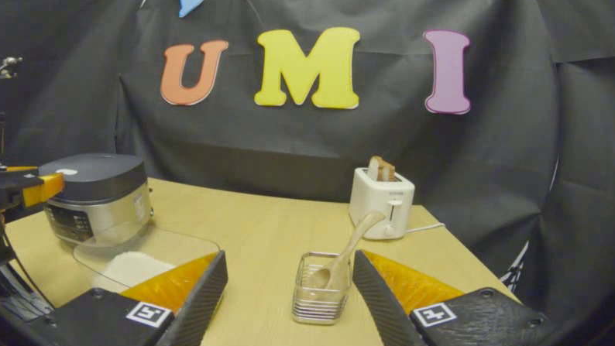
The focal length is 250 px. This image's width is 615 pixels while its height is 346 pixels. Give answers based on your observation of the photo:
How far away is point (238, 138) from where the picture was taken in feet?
2.848

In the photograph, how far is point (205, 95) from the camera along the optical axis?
2.849 feet

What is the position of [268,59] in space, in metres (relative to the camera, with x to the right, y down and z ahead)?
(-0.136, -0.455, 0.801)

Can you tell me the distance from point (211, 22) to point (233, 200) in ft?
2.773

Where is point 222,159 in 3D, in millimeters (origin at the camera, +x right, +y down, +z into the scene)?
(-314, -51, 898)

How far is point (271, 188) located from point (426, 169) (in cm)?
54.6

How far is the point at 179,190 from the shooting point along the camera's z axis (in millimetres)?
860

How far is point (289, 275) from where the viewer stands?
447 millimetres

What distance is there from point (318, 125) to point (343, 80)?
0.188m

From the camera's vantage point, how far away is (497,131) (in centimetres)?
66.3

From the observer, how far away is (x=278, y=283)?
416 mm

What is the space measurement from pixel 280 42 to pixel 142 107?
66.9 cm

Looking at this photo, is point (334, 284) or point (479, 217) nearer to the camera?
point (334, 284)

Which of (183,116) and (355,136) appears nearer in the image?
(355,136)

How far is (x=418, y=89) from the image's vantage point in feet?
2.279

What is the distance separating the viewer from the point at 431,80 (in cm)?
67.7

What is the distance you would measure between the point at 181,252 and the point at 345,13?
95.6 centimetres

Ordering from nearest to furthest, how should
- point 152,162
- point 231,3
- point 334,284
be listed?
point 334,284
point 231,3
point 152,162

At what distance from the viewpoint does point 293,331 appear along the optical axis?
29.7 cm

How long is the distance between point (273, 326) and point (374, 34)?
0.918 meters

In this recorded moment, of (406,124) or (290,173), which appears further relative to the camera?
(290,173)

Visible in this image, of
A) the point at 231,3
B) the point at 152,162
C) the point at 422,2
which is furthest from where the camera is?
the point at 152,162

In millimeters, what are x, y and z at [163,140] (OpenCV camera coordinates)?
(-597, -140, 919)
